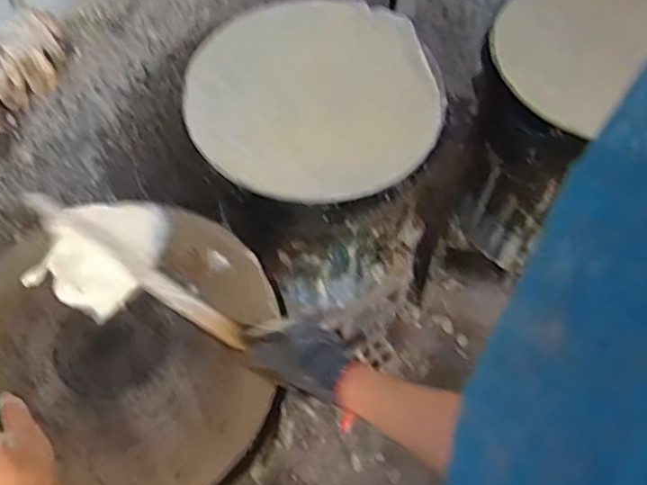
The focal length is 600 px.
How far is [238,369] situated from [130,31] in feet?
2.140

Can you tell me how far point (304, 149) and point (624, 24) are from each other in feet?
1.829

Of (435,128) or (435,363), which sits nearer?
(435,128)

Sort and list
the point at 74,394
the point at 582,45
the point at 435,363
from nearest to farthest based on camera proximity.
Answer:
the point at 74,394 → the point at 582,45 → the point at 435,363

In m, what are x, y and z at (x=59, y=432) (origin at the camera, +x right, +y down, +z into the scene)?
(-0.278, 0.200, 0.635)

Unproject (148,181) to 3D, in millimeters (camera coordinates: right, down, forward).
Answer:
(-365, -127, 1238)

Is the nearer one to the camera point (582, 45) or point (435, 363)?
point (582, 45)

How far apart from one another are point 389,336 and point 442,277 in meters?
0.230

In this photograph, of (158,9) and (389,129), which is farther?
(158,9)

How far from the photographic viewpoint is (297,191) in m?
0.803

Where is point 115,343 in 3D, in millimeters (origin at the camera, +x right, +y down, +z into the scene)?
(-236, 114, 682)

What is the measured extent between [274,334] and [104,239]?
9.85 inches

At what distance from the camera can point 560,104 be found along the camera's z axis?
90.8cm

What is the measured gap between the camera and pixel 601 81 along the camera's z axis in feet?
3.033

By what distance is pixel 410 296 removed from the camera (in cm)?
163.8

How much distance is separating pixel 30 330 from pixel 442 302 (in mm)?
1092

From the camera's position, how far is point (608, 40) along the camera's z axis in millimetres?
940

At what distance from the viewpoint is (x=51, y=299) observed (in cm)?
70.9

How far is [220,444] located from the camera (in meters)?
0.641

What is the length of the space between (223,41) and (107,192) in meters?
0.424

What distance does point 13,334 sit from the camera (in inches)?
27.13

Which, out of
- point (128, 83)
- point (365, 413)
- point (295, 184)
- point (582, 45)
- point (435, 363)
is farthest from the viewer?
point (435, 363)

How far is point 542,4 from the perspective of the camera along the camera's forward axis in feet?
3.066
